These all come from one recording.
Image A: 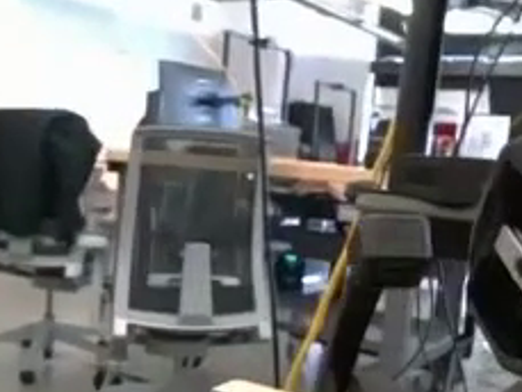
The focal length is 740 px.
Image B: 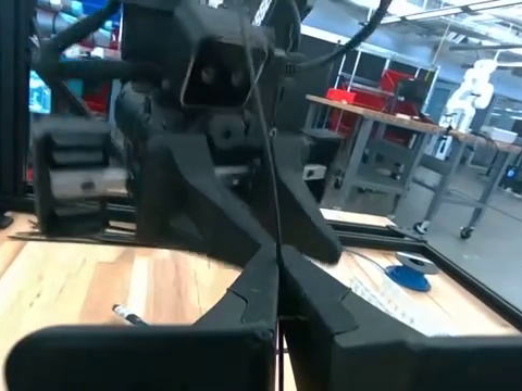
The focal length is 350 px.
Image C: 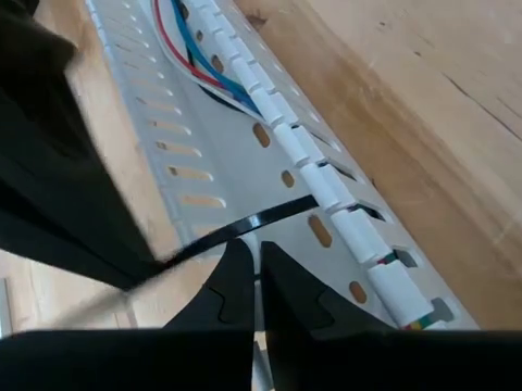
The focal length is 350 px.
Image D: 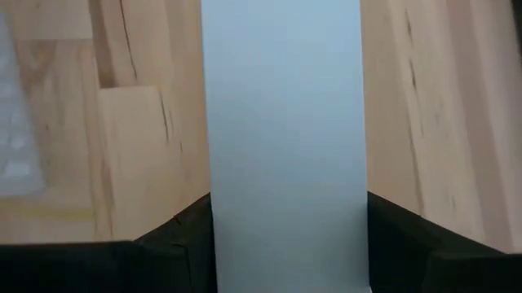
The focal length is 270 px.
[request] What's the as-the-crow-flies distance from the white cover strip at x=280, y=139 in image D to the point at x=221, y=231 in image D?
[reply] approx 0.03 m
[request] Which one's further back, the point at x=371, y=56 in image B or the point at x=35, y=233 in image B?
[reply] The point at x=371, y=56 in image B is farther.
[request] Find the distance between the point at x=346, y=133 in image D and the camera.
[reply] Its depth is about 0.08 m.
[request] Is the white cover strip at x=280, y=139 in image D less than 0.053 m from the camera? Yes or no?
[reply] No
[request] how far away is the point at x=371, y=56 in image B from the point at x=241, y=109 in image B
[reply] 4.89 m
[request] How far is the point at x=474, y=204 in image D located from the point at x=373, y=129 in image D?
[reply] ~0.12 m
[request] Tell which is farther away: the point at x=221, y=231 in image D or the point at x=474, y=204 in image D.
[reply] the point at x=474, y=204 in image D
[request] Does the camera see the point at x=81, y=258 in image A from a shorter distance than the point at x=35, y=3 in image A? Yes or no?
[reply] Yes
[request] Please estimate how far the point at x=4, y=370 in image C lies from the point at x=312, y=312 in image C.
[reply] That's roughly 0.05 m.
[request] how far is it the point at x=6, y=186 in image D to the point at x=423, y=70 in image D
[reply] Estimated: 0.30 m.
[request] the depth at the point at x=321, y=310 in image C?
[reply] It's roughly 0.07 m from the lens.
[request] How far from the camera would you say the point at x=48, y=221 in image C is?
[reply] Approximately 0.09 m.
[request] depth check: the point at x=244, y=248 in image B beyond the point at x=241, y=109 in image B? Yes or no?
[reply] No
